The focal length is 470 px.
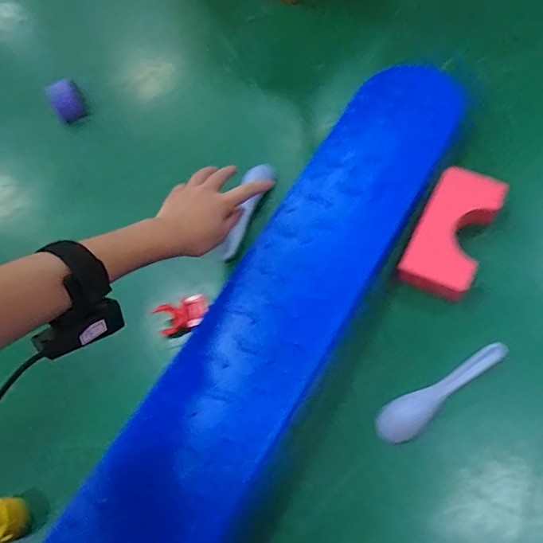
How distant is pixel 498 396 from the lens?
0.473m

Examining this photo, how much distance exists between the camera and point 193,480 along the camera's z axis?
425 mm

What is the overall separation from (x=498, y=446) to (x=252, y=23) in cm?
72.2

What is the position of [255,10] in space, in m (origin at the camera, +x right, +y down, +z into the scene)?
(-0.027, -0.434, 0.779)

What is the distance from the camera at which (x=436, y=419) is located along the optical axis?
0.473 m

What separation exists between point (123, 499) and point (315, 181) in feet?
1.278

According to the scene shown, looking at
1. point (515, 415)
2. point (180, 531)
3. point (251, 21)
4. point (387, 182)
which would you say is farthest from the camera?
point (251, 21)

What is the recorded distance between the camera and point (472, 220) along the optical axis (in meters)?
0.539

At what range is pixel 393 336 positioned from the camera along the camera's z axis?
51.8cm

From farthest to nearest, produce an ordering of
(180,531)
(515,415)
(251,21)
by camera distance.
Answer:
(251,21) → (515,415) → (180,531)

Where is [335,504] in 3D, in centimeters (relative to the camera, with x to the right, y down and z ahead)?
(6.2, 22.6, 45.4)

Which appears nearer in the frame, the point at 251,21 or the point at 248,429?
the point at 248,429

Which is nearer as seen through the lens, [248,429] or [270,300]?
[248,429]

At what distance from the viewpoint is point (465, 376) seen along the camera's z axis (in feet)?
1.575

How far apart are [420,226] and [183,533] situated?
0.388 metres

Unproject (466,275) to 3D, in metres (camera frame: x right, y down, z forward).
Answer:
(0.208, 0.004, 0.501)

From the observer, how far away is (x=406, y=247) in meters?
0.522

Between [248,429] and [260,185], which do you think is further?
[260,185]

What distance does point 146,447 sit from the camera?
0.441m

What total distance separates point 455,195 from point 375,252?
117 mm

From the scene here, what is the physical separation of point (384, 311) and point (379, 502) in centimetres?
19.5

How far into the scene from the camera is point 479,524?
429 millimetres

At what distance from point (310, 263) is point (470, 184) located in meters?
0.204
